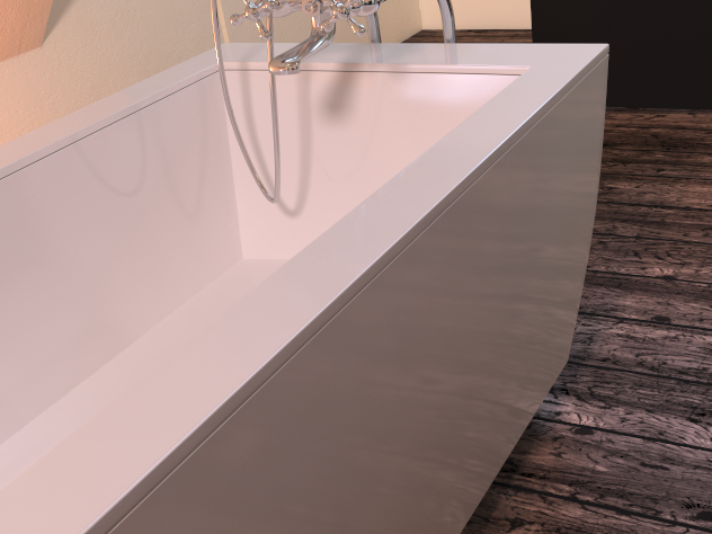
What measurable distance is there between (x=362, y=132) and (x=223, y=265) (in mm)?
379

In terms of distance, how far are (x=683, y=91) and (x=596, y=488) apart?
6.72 feet

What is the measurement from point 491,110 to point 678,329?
35.3 inches

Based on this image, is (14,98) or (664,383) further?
(14,98)

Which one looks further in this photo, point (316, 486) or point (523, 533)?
point (523, 533)

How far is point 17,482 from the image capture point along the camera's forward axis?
30.0 inches

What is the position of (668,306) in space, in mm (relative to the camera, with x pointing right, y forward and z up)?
(691, 2203, -89)

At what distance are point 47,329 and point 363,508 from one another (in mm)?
707

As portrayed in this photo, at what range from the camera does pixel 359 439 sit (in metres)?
1.07

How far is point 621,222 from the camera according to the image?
2.63 m

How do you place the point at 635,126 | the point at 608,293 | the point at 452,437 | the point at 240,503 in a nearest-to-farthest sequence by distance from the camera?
the point at 240,503
the point at 452,437
the point at 608,293
the point at 635,126

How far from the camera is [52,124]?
1673mm

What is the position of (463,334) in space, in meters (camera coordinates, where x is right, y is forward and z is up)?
(0.14, 1.30, -0.09)

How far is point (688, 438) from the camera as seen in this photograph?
70.0 inches

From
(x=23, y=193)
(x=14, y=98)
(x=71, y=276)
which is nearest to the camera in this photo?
(x=23, y=193)

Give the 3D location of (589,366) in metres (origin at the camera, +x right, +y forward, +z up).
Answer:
(0.48, 2.03, -0.20)

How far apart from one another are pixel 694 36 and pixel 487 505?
2135mm

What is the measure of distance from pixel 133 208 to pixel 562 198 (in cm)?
73

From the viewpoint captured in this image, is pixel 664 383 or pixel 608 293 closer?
pixel 664 383

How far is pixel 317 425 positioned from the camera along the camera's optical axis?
979 millimetres

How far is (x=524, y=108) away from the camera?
144 cm

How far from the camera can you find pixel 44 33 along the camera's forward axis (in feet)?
9.13

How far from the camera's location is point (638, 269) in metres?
2.38
